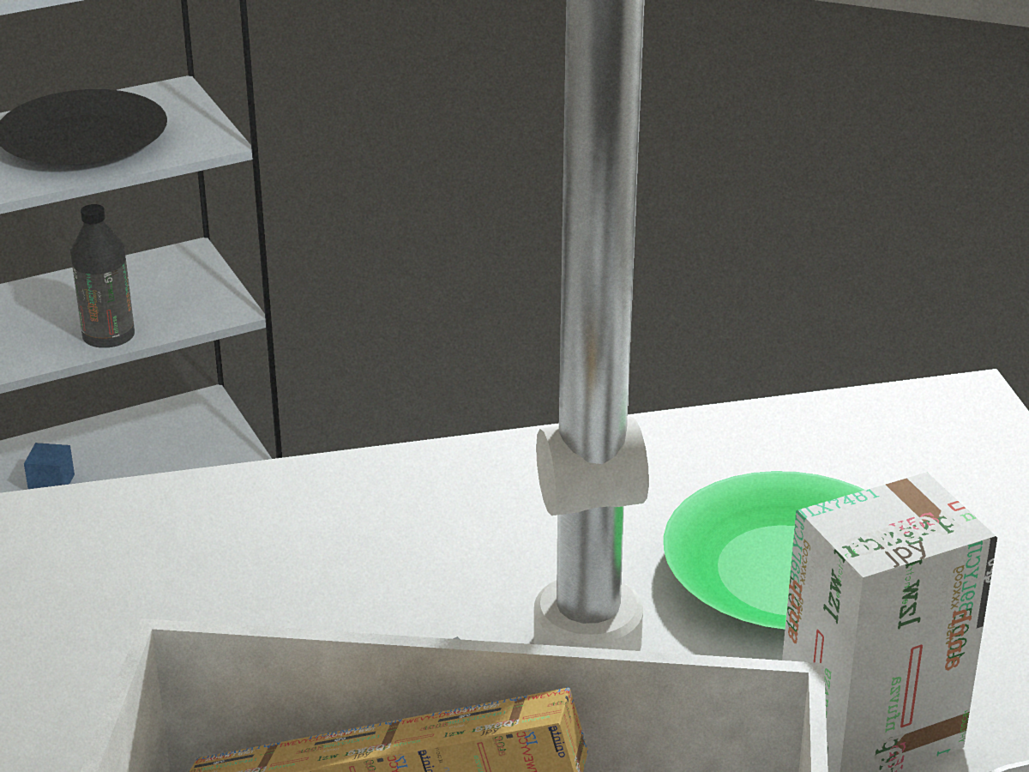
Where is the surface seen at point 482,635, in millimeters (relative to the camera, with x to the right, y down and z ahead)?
(-21, 161, 1319)

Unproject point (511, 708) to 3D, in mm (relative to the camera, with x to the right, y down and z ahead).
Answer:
(-2, 174, 1105)

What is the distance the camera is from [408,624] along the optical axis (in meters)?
1.329

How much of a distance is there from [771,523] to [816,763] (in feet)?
1.225

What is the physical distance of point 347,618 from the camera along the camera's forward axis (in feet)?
4.376

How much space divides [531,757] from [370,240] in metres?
2.476

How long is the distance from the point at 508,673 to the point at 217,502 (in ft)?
1.241

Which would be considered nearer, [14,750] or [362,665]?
[362,665]

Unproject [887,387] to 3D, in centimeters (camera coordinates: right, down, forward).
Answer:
(28.5, 0.1, 156.0)

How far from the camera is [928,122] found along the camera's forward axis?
3.879 metres

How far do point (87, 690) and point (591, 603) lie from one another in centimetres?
31.9

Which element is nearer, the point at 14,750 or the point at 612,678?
the point at 612,678

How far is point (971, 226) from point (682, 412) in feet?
6.998

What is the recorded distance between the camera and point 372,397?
309.8 centimetres

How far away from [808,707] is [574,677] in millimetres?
129

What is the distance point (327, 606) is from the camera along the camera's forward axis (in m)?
1.343

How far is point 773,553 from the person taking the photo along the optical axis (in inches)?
54.45

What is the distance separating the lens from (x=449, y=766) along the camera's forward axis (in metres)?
1.089

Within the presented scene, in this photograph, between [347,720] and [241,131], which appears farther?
[241,131]

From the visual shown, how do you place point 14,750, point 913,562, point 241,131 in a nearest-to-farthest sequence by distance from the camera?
point 913,562 → point 14,750 → point 241,131

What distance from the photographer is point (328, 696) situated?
1.155 metres

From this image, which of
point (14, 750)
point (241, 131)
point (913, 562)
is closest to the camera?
point (913, 562)

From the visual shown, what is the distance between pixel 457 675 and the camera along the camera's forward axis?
1.136 meters
